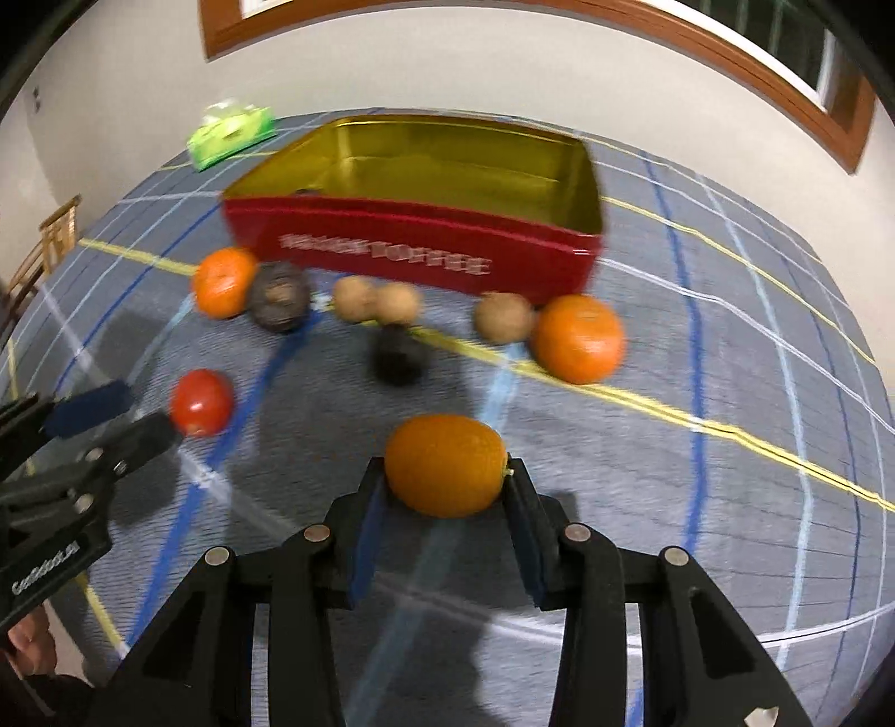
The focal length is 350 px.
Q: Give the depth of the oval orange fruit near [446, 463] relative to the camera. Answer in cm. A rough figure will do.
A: Seen from the camera, the oval orange fruit near [446, 463] lies at a depth of 10 centimeters.
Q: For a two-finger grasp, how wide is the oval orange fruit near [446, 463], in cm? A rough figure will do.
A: A gripper closing on the oval orange fruit near [446, 463] needs an opening of about 4 centimeters.
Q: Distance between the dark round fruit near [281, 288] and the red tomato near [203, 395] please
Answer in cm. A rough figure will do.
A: The real-world distance between the dark round fruit near [281, 288] and the red tomato near [203, 395] is approximately 6 centimeters.
